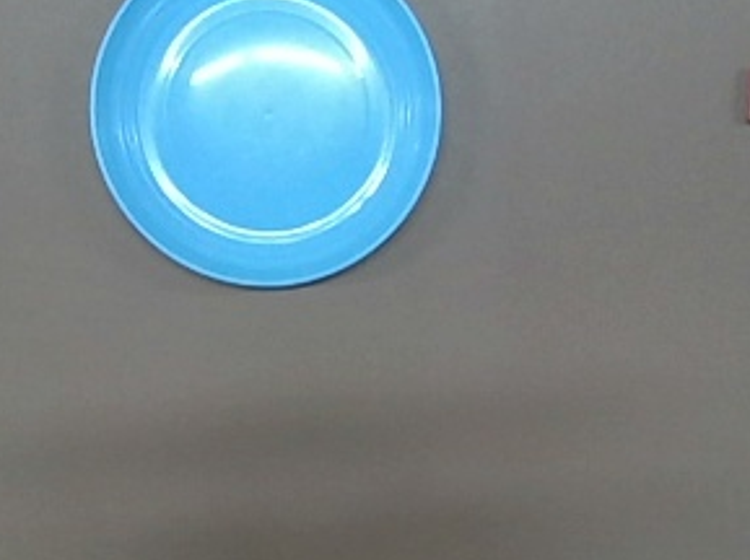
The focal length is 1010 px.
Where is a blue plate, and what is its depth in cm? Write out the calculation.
Pixel: (266, 105)
Opposite edges: (92, 110), (439, 110)
Size in pixels = 439 - 92 = 347 px
Physical size: about 19.7 cm
Distance = focal length * physical size / size in pixels = 1010 * 19.7 / 347 = 57.3 cm
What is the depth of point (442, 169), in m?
0.59
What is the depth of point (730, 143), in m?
0.59
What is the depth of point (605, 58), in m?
0.59
